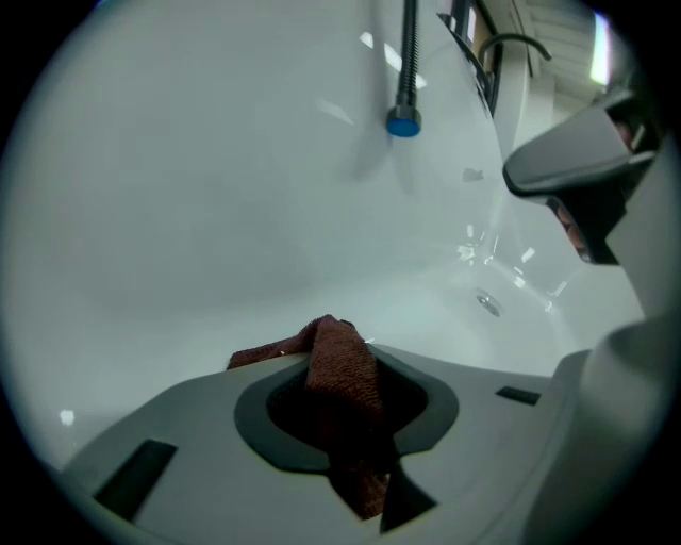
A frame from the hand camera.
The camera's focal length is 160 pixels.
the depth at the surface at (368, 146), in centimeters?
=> 9.4cm
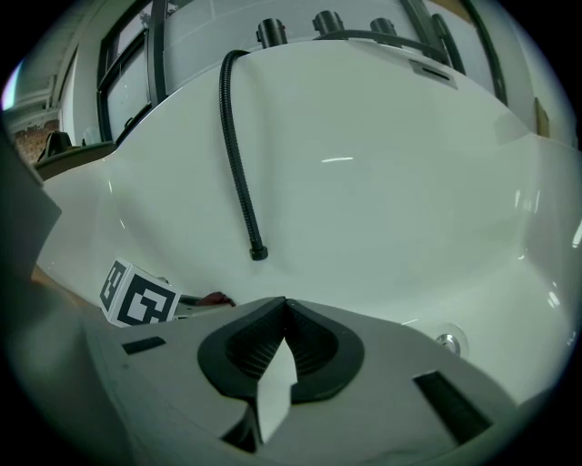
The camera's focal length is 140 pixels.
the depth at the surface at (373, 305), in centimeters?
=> 20.4cm
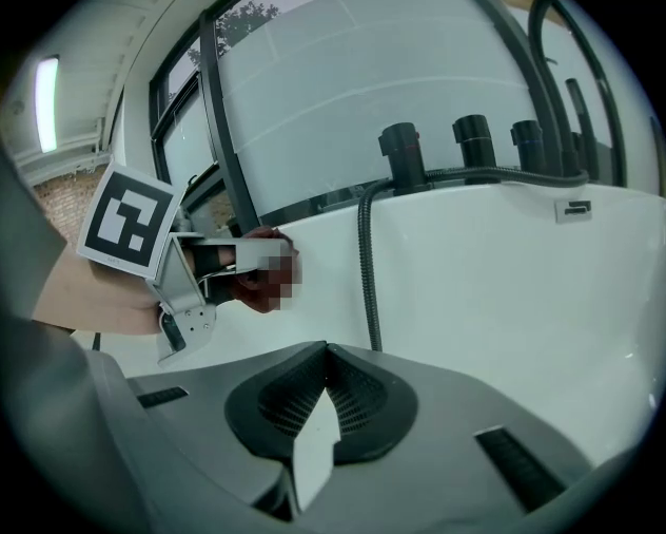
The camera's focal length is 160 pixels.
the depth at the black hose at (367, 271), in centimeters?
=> 16.0cm
